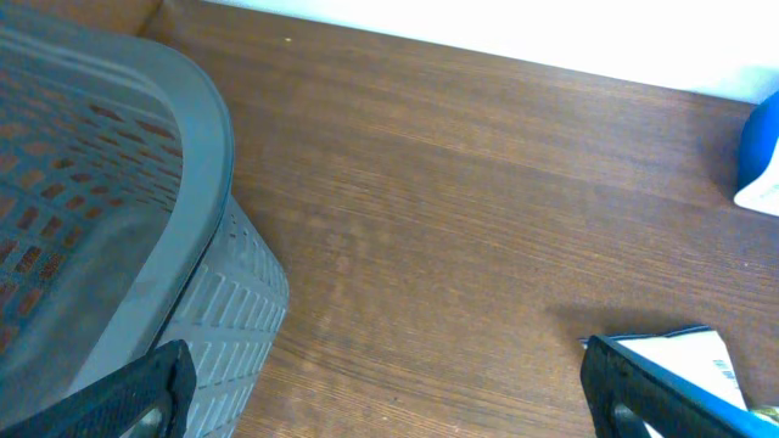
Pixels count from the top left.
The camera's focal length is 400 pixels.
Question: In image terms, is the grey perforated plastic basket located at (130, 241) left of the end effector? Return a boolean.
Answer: true

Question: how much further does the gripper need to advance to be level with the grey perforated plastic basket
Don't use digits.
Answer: eleven inches

